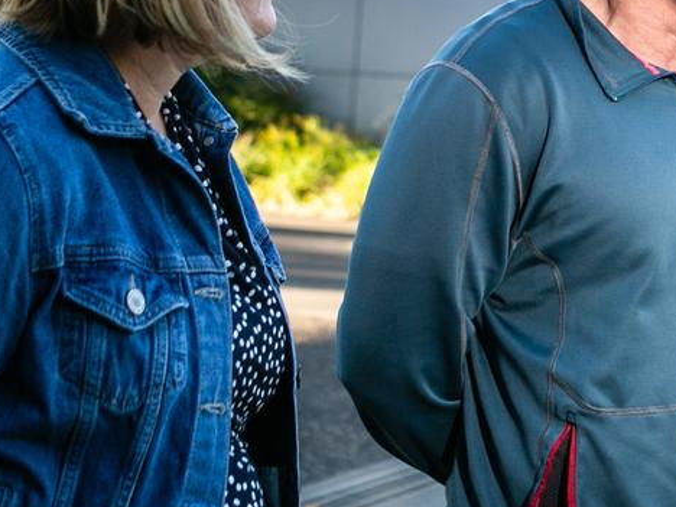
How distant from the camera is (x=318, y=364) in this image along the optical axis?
32.8ft

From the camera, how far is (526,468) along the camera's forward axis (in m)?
2.72

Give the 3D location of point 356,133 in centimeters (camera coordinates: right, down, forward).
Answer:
(23, -154, 2279)

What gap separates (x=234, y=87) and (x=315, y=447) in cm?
1470

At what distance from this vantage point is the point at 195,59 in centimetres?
232

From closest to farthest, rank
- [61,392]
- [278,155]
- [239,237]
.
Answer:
[61,392] < [239,237] < [278,155]

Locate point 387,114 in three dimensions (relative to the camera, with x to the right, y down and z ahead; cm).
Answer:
(64, -179, 2275)

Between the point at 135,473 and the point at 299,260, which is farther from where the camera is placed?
the point at 299,260

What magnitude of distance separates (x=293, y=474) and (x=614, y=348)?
524 mm

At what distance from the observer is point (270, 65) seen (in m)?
2.36

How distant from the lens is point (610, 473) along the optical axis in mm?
2659

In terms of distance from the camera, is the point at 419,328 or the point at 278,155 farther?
the point at 278,155

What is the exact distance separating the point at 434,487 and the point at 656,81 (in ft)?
15.2

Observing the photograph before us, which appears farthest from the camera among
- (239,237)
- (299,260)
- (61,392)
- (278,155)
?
(278,155)

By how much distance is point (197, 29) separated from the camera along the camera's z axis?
2.20 m

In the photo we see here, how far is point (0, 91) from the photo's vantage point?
6.77 ft

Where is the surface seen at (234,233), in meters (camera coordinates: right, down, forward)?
(-0.14, -0.03, 2.43)

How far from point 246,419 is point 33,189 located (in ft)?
1.81

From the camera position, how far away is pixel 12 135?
2018mm

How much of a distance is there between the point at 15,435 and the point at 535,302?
1.00 m

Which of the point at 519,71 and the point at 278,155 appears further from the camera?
the point at 278,155

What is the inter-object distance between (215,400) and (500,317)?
0.77 meters

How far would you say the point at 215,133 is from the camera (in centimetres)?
253
